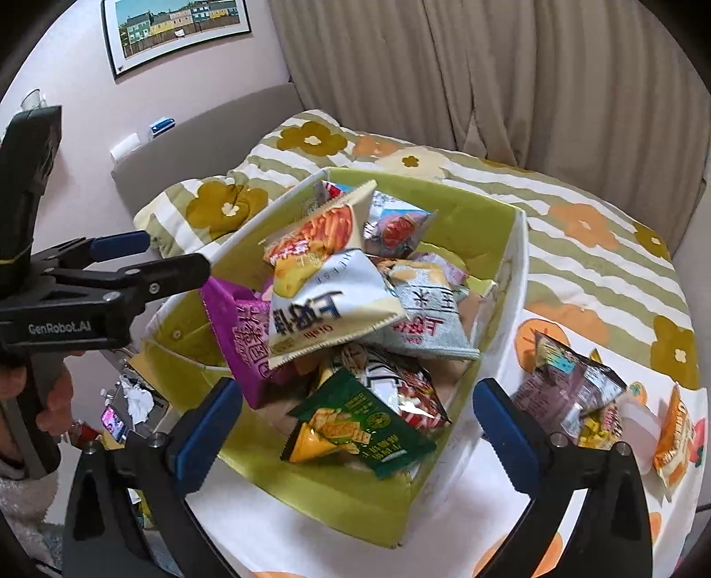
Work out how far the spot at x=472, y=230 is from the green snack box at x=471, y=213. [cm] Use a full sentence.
Measured point to point, the spot at x=472, y=230 and the green snack box at x=471, y=213 are 2.0 centimetres apart.
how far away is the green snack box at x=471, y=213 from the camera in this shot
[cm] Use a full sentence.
From the viewpoint of this photo, the green snack box at x=471, y=213 is 26.8 centimetres away.
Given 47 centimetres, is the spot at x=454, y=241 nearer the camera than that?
Yep.
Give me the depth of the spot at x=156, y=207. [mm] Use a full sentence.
Relative to the camera, the spot at x=156, y=207 sits at a depth of 692 millimetres.
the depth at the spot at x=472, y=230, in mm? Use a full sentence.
The spot at x=472, y=230 sits 278 millimetres from the camera.
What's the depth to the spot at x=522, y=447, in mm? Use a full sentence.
In camera coordinates, the spot at x=522, y=447 has a depth of 66 millimetres.
